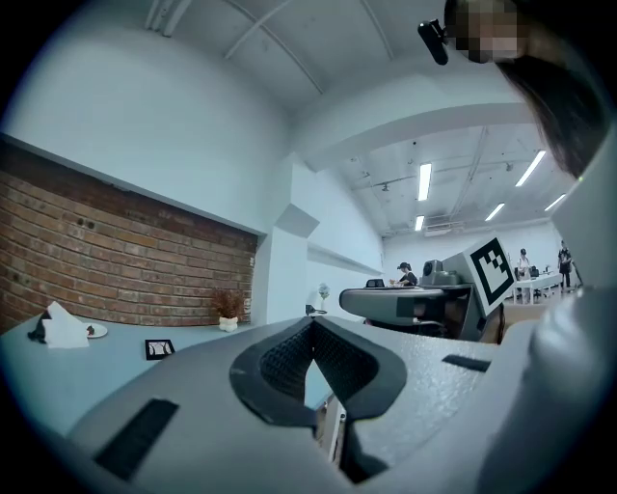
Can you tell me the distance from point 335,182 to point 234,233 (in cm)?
193.8

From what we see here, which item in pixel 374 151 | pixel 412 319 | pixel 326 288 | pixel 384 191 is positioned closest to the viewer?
pixel 412 319

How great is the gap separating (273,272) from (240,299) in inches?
11.56

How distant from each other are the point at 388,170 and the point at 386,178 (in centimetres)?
24.7

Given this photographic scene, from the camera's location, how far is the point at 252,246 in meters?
1.109

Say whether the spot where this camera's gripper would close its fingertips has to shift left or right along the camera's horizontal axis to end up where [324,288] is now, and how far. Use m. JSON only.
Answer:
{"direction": "right", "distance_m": 0.165}

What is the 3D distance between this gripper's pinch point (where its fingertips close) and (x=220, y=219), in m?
0.942

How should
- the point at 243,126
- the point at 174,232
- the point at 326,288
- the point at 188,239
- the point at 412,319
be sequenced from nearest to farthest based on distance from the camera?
the point at 412,319 → the point at 174,232 → the point at 188,239 → the point at 243,126 → the point at 326,288

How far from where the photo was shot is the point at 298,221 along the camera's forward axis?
46.29 inches

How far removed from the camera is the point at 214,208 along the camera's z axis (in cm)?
76.5

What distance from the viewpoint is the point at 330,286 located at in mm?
2068

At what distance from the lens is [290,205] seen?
3.362ft

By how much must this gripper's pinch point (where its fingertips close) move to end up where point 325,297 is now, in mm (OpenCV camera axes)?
(177, 547, 1509)

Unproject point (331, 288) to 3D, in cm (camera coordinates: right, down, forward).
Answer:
(32.2, 64.0, 208.5)

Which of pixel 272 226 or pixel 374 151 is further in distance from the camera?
pixel 374 151

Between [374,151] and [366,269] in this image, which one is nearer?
[374,151]

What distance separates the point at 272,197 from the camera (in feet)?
3.750

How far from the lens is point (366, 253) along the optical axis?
128.25 inches

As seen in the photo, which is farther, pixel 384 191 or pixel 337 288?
pixel 384 191

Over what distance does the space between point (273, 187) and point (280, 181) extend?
78 millimetres

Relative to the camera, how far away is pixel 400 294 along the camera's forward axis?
0.395 feet

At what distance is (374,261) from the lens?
3785 millimetres

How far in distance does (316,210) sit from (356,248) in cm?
166.1

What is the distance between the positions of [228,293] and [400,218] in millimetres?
5019

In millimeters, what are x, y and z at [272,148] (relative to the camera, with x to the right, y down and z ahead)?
(-350, -926, 1210)

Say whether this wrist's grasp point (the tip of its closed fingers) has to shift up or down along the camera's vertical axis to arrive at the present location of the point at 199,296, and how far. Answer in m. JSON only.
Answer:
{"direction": "down", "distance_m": 0.256}

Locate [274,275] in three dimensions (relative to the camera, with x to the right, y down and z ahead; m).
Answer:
(-0.251, 0.214, 1.014)
